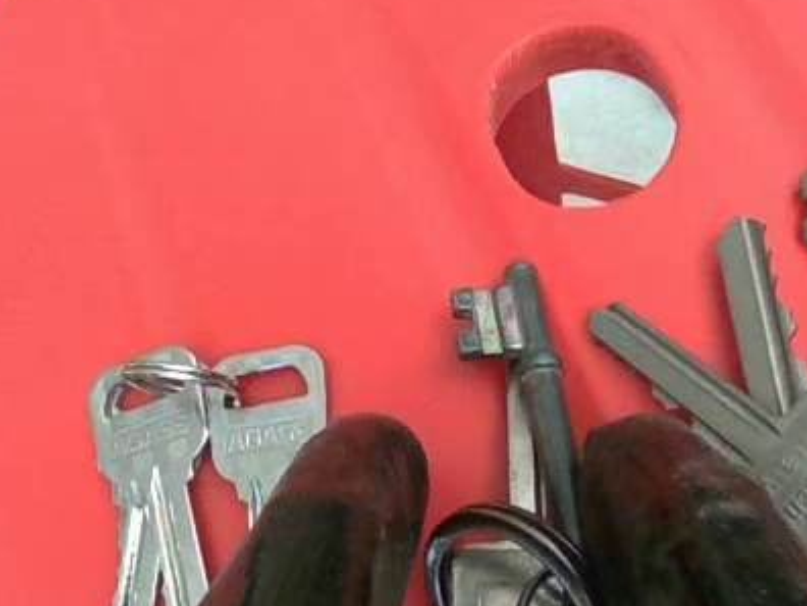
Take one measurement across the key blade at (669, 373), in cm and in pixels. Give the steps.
Actual span ~ 3.1 cm
Edge pixels: (592, 316), (770, 448)
Span in pixels = sqrt((770 - 592)**2 + (448 - 316)**2) = 222 px
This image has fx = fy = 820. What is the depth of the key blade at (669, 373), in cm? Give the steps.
Depth = focal length * actual span / span in pixels = 820 * 3.1 / 222 = 11.5 cm
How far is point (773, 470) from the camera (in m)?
0.103
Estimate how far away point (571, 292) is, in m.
0.126
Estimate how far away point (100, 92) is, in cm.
16.2
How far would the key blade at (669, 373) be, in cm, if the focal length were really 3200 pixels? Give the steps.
Depth = focal length * actual span / span in pixels = 3200 * 3.1 / 222 = 44.7 cm
